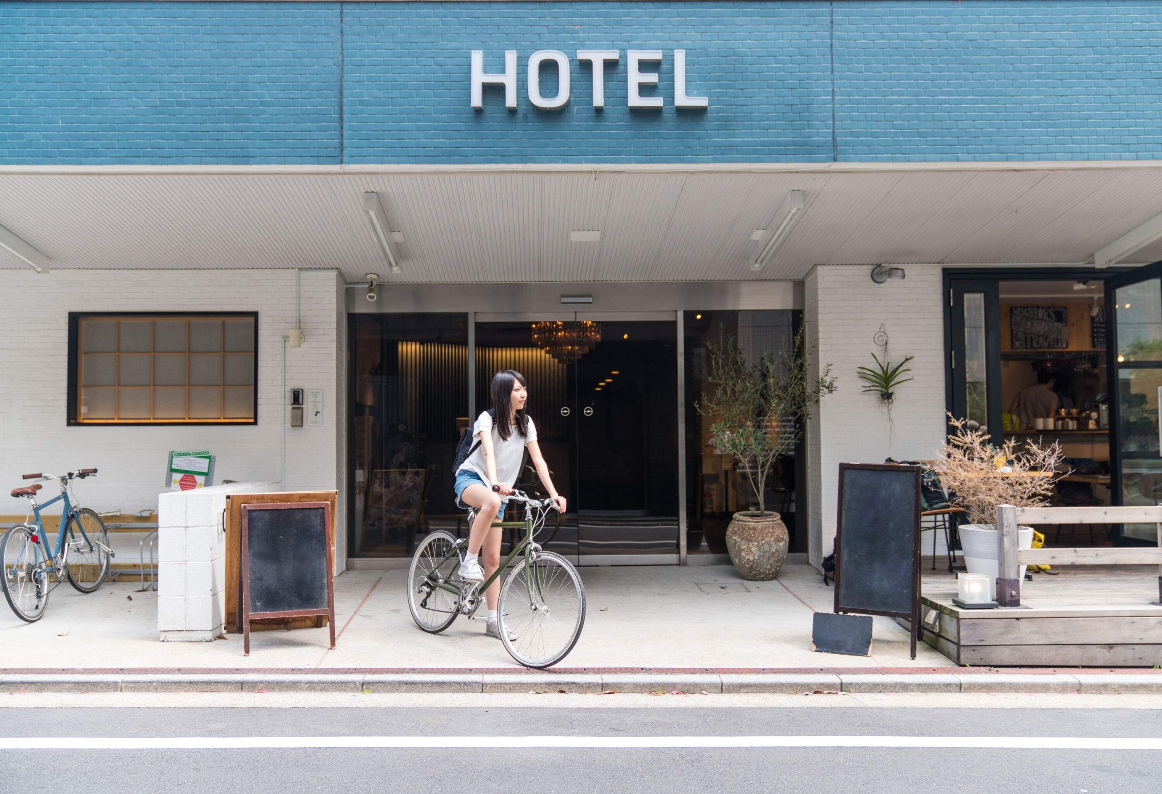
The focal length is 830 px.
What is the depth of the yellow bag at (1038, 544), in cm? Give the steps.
Edges: (1042, 533), (1036, 572)
True size ≈ 34.7 cm
Size in pixels = sqrt((1042 - 1036)^2 + (572 - 533)^2) = 39 px
Distance = focal length * true size / size in pixels = 830 * 34.7 / 39 = 738.5 cm
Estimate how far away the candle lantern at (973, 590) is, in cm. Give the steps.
Edges: (954, 603), (997, 603)
True size ≈ 27.9 cm
Size in pixels = 997 - 954 = 43 px
Distance = focal length * true size / size in pixels = 830 * 27.9 / 43 = 538.5 cm
